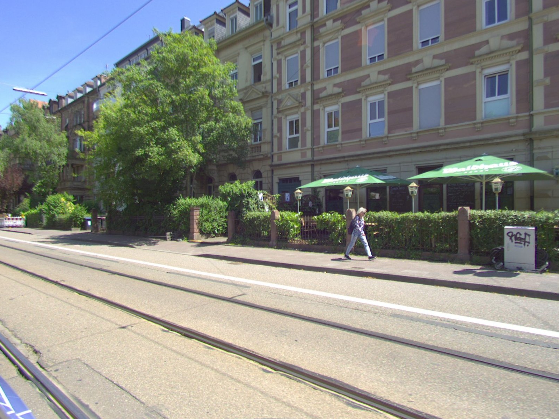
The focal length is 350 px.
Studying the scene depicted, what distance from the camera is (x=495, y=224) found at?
9187 mm

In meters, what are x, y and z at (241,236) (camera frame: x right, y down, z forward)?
(-1.65, 1.16, 15.23)

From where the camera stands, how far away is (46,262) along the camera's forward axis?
32.0ft

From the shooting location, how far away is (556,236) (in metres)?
8.48

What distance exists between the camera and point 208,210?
18210 millimetres

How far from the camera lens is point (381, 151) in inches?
678

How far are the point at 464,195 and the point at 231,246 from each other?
10037mm

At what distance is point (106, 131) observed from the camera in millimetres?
21700

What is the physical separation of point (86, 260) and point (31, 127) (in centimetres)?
3454

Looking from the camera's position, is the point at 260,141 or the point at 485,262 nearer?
the point at 485,262

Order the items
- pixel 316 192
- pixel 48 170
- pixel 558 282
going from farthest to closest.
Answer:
pixel 48 170
pixel 316 192
pixel 558 282

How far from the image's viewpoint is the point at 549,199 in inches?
516

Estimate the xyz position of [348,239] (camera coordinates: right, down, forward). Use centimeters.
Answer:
(210, 89, 1062)

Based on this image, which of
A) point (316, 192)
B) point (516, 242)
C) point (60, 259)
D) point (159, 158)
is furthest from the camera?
point (316, 192)

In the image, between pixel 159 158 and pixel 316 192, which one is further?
pixel 316 192

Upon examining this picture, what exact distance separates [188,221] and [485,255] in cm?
1349

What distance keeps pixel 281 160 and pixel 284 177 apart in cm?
108

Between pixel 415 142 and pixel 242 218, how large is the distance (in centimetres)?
861

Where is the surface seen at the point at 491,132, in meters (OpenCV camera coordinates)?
(8.57, -3.05, 14.30)

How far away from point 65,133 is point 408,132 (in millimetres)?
39825

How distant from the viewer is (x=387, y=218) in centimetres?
1123

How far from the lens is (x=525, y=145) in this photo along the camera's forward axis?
1361cm

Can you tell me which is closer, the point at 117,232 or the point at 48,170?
the point at 117,232
